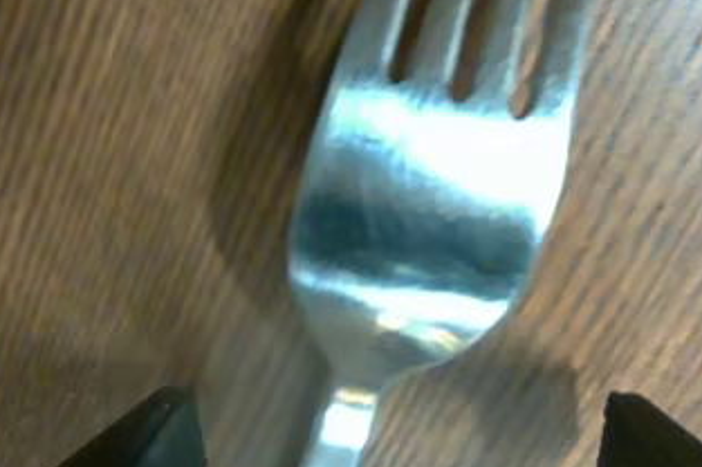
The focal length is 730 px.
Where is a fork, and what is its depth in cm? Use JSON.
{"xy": [431, 182], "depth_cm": 7.9}
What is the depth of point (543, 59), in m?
0.083
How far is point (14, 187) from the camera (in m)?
0.093
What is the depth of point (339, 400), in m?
0.099
